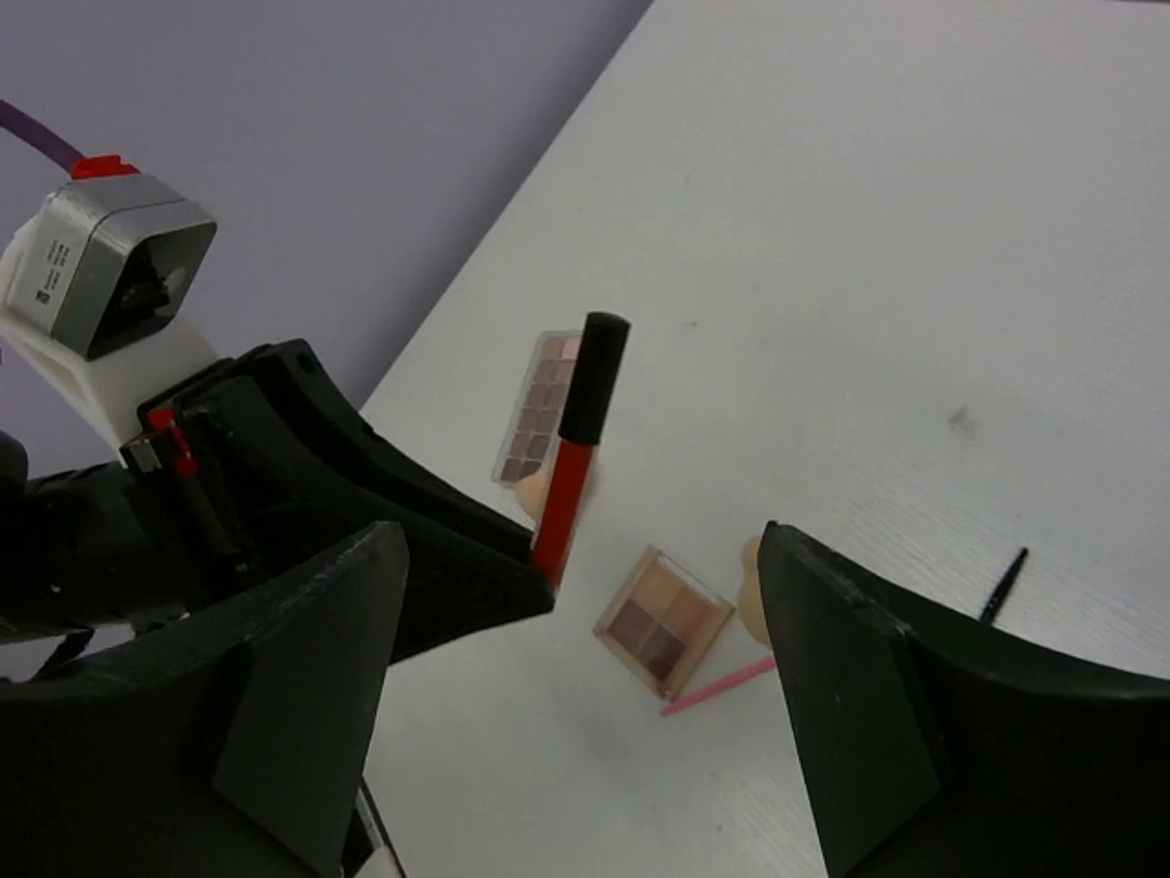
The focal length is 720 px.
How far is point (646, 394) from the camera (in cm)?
50.5
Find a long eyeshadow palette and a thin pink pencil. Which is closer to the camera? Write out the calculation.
Long eyeshadow palette: pixel (531, 439), depth ~ 55.2 cm
Thin pink pencil: pixel (737, 677), depth ~ 39.1 cm
Depths: 39.1 < 55.2
Closer: thin pink pencil
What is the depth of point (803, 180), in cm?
49.4
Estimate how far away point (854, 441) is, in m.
0.403
